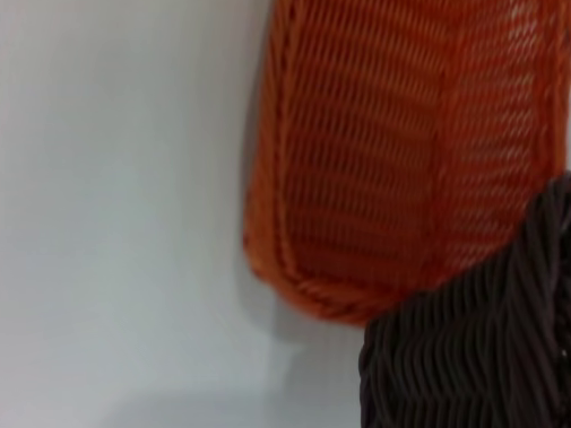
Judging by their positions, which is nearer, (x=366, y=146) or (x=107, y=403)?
(x=107, y=403)

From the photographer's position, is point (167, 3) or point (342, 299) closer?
point (342, 299)

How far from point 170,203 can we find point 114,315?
0.066 meters

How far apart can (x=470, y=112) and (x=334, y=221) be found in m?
0.130

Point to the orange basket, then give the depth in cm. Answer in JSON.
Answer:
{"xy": [405, 121], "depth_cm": 45.6}

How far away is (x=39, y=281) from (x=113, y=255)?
3.8 cm

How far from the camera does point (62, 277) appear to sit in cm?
34.7

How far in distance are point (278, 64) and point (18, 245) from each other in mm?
152

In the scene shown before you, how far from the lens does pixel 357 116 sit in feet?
1.433

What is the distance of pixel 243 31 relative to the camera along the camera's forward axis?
0.417 meters

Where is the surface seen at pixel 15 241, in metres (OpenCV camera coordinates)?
(-0.129, 0.013, 0.339)

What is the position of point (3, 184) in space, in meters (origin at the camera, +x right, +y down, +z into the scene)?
(-0.135, -0.014, 0.340)

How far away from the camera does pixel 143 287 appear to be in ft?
1.200

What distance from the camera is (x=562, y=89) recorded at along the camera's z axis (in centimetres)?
41.7

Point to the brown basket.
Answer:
(519, 357)

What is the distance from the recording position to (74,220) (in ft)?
1.159

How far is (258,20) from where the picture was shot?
1.388 ft

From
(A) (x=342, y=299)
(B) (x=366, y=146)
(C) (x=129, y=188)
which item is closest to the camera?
(A) (x=342, y=299)

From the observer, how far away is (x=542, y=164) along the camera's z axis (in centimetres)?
41.3
